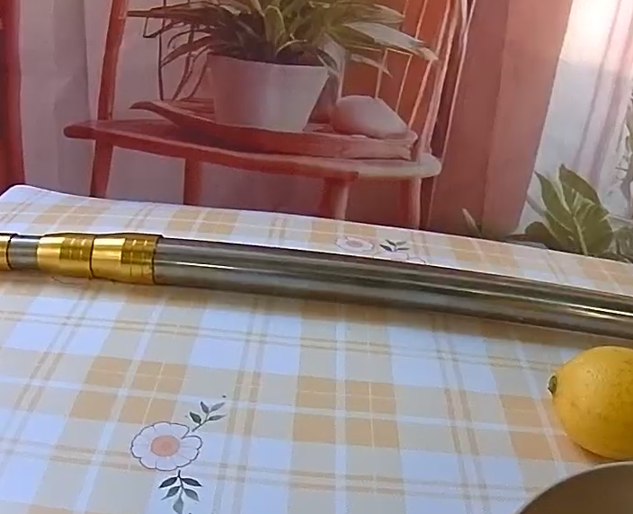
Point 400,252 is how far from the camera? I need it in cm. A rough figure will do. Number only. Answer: 48
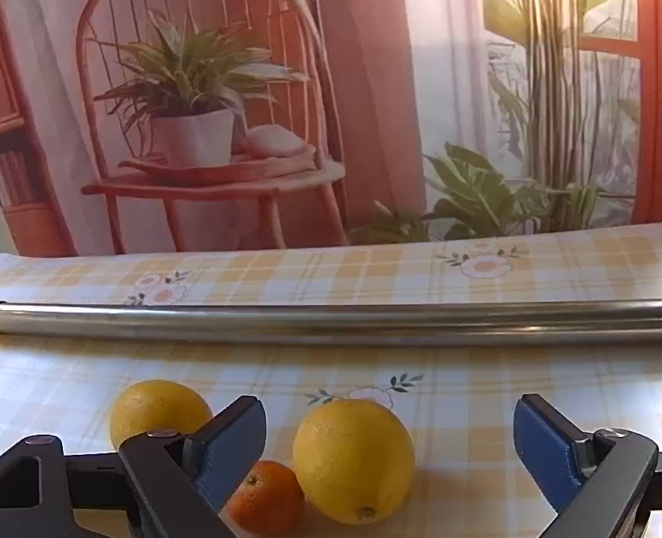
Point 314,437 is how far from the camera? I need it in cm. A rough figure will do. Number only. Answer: 24
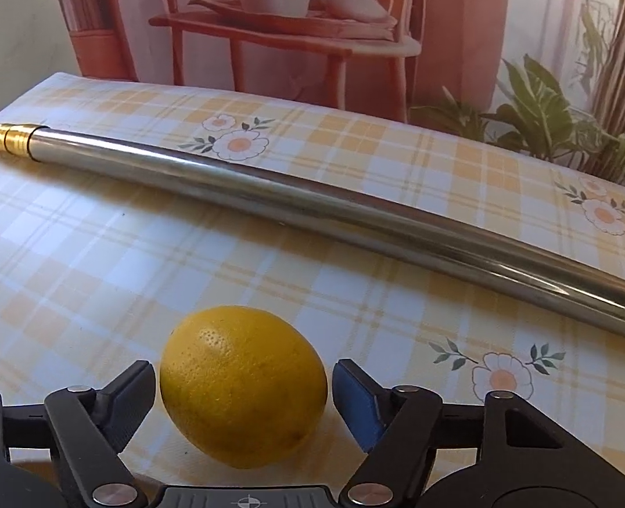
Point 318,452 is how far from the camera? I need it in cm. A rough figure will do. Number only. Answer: 16
